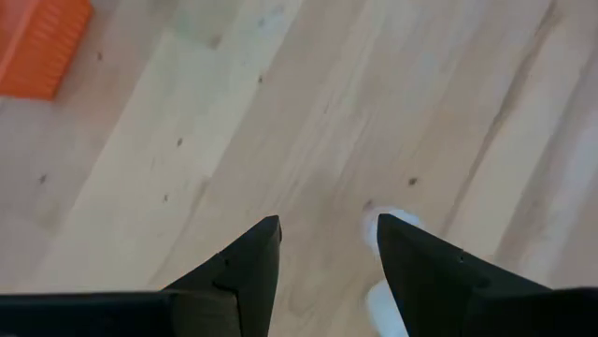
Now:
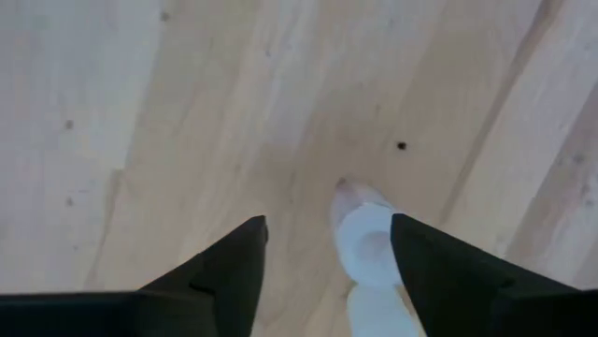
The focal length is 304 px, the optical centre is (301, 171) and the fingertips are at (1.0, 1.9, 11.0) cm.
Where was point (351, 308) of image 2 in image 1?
[370, 302]
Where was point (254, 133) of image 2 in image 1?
[308, 164]
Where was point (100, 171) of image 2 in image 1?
[193, 177]
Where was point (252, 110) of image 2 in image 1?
[309, 148]
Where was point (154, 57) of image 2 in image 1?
[248, 105]
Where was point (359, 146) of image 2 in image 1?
[383, 179]
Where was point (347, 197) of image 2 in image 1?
[371, 218]
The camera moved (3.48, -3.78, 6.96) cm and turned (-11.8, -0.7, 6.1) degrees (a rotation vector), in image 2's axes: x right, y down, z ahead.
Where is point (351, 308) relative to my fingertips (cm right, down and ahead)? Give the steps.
Same point in image 1: (370, 302)
Lens distortion: small
Corrected for the turn = (370, 302) rotated by (11.8, 0.7, -6.1) degrees = (379, 226)
Shift in y = 226 - 308 = -82 px
Pixels from centre = 226 - 171 = 55 px
Depth = (focal length × move down - pixels from centre × move ahead) / shift = (304 × (-3.78) - 55 × 6.96) / (-82) = (-1149.12 - 382.8) / (-82) = -1531.92 / (-82) = 18.7 cm
Right of the camera = (x - centre x) × depth / focal length = (351 - 301) × 18.7 / 304 = 3.1 cm
Down from the camera = (y - centre y) × depth / focal length = (308 - 171) × 18.7 / 304 = 8.4 cm
From the fingertips = (right, down, depth) - fingertips = (3.1, 8.4, 18.7) - (1.0, 1.9, 11.0) = (2.1, 6.5, 7.7) cm
Between the fingers? no
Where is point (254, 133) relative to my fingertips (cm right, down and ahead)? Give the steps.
Same point in image 1: (308, 164)
Lens distortion: small
Corrected for the turn = (308, 164) rotated by (11.8, 0.7, -6.1) degrees = (308, 99)
Shift in x = 308 - 254 = 54 px
Pixels from centre = 308 - 301 = 7 px
Depth = (focal length × move right - pixels from centre × move ahead) / shift = (304 × 3.48 - 7 × 6.96) / 54 = (1057.92 - 48.72) / 54 = 1009.2 / 54 = 18.7 cm
Right of the camera = (x - centre x) × depth / focal length = (254 - 301) × 18.7 / 304 = -2.9 cm
Down from the camera = (y - centre y) × depth / focal length = (133 - 171) × 18.7 / 304 = -2.3 cm
From the fingertips = (right, down, depth) - fingertips = (-2.9, -2.3, 18.7) - (1.0, 1.9, 11.0) = (-3.9, -4.2, 7.7) cm
Between the fingers? no
